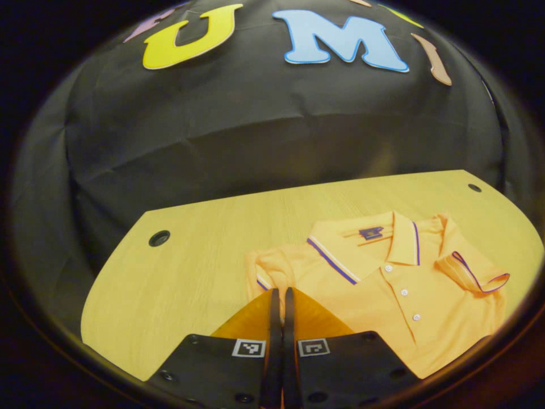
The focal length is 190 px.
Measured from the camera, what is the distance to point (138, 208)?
524 millimetres

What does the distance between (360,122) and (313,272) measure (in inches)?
17.13

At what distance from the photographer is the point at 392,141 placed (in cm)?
40.8

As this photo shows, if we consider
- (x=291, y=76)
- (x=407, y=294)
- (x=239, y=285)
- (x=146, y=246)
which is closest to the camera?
(x=407, y=294)

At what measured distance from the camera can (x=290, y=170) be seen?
1.544ft

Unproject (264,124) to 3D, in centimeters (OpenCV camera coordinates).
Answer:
(-2.3, -22.7, 41.6)

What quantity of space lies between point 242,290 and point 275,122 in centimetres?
41.4

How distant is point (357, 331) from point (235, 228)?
26.5cm

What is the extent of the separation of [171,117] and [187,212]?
11.95 inches

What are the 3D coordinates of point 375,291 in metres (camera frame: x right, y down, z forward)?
(0.115, 0.110, 0.158)

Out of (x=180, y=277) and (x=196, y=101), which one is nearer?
(x=180, y=277)

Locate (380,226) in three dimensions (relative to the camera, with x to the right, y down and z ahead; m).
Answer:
(0.168, 0.039, 0.247)

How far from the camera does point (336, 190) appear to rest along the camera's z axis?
0.380 metres

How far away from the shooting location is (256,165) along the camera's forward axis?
1.532 ft

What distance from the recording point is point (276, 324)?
0.084 meters

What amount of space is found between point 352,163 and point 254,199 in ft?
0.937

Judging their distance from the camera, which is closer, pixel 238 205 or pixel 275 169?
pixel 238 205

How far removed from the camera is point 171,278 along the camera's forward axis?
229 mm

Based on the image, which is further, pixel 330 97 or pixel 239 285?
pixel 330 97

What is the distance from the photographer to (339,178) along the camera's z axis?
47.3 centimetres

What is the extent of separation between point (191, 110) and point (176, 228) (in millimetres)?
345

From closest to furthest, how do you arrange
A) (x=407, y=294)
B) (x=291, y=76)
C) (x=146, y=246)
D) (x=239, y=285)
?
(x=407, y=294), (x=239, y=285), (x=146, y=246), (x=291, y=76)

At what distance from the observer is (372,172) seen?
17.95 inches
